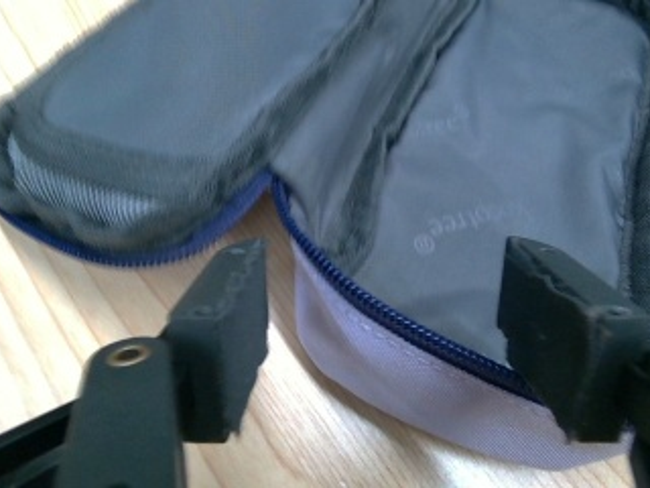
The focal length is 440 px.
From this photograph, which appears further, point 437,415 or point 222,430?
point 437,415

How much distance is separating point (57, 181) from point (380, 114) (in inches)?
4.10

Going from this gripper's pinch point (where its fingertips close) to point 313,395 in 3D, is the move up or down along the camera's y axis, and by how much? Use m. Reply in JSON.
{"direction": "down", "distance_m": 0.035}

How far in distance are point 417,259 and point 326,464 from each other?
64 mm

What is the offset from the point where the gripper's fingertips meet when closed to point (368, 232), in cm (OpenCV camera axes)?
(-0.1, -1.0, 2.7)

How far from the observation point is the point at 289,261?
129mm

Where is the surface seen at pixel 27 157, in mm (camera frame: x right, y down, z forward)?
(-77, -23, 119)

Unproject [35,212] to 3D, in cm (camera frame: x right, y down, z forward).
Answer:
(-7.7, -0.8, 12.1)

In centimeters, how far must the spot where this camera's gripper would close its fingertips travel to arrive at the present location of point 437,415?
4.2

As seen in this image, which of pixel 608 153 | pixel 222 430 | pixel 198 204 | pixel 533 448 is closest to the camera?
pixel 222 430

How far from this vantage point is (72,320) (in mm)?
126

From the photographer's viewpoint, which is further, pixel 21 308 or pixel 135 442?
pixel 21 308

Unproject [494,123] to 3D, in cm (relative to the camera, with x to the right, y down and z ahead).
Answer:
(6.7, -4.8, 17.1)

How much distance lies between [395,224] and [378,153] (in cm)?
2.8

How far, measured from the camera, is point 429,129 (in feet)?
0.54

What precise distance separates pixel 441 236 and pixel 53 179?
112 millimetres

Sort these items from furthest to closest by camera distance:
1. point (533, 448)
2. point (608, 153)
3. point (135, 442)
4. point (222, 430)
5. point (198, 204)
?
point (608, 153), point (198, 204), point (533, 448), point (222, 430), point (135, 442)

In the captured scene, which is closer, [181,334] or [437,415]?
[181,334]

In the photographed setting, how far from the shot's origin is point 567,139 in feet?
0.56

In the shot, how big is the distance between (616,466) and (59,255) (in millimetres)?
162

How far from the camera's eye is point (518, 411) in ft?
0.30

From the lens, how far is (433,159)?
0.528ft

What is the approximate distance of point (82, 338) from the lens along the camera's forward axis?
12.4cm

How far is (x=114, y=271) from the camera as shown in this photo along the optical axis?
0.13 metres

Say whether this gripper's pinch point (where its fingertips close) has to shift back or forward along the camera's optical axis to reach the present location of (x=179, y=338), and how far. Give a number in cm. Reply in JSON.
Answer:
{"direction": "back", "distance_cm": 4.6}

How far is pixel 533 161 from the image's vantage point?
166mm

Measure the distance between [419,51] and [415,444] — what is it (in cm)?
14.2
